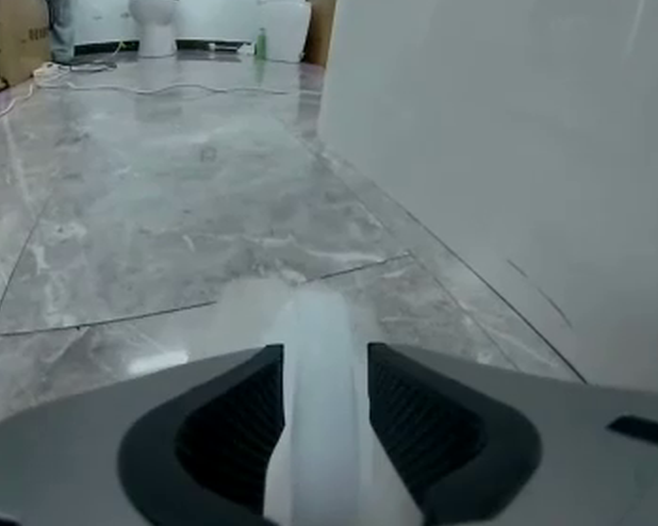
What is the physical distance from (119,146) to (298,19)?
1.918 m

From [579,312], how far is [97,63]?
6.899 ft

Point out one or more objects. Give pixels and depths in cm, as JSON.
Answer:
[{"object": "toilet", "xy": [157, 16], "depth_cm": 120.4}]

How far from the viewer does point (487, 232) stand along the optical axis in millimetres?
277

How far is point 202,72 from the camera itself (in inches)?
38.94

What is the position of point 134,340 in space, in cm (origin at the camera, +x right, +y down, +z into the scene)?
(-13.7, 6.0, 18.2)

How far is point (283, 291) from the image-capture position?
243mm

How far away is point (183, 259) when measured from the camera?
24.7 cm

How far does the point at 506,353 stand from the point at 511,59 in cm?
26.5

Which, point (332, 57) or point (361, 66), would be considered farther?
point (332, 57)

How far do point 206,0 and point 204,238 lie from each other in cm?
271.5

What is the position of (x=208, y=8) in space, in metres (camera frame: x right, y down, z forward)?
(-1.047, -2.116, 1.712)

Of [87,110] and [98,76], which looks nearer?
[87,110]

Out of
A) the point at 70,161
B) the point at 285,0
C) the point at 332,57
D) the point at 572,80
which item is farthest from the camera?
the point at 285,0

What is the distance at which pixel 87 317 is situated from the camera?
183mm

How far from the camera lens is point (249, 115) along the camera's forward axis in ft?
1.912

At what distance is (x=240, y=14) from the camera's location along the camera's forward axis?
184.3 cm

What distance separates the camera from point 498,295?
28.1cm
